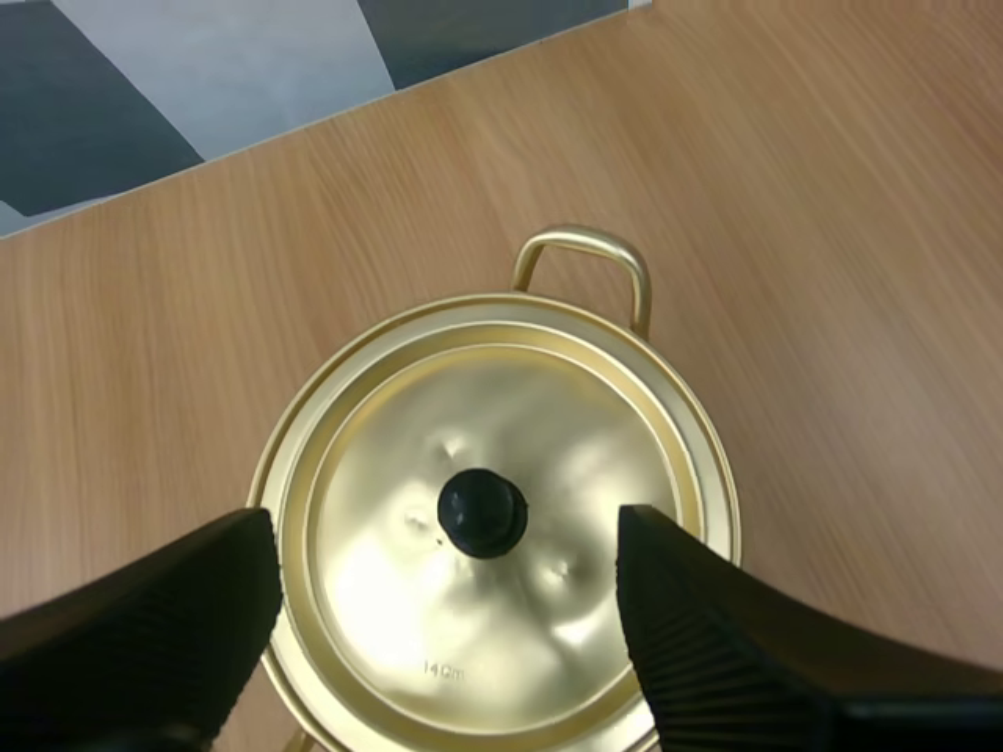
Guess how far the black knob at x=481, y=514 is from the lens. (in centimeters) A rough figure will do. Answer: The depth is 18 cm.
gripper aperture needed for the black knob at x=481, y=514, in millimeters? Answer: About 30 mm, judging by the image.
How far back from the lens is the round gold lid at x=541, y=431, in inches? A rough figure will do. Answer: Roughly 9 in from the viewpoint.
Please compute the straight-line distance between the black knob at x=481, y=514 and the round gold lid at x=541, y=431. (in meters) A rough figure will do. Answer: Estimated: 0.05 m.
